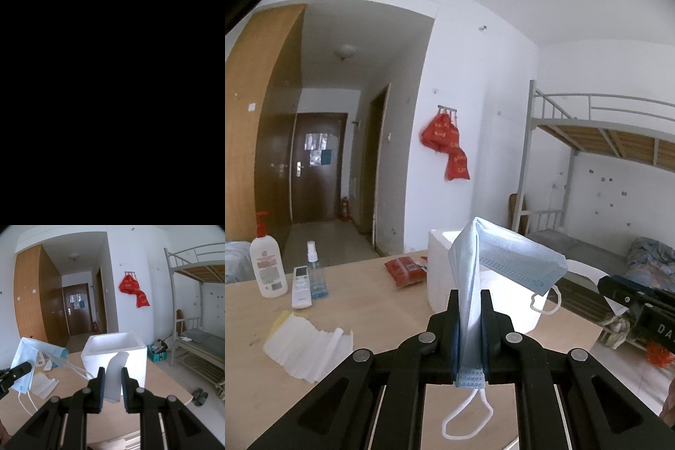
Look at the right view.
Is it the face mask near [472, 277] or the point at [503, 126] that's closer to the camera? That would be the face mask near [472, 277].
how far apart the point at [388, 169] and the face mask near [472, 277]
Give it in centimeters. About 211.3 centimeters.
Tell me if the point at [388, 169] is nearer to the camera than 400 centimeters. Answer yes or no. yes
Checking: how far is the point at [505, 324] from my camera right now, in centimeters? Its depth is about 8.4 centimeters.
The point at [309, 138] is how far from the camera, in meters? Its depth is about 3.007 meters.
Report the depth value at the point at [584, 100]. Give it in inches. 68.7 inches or so.
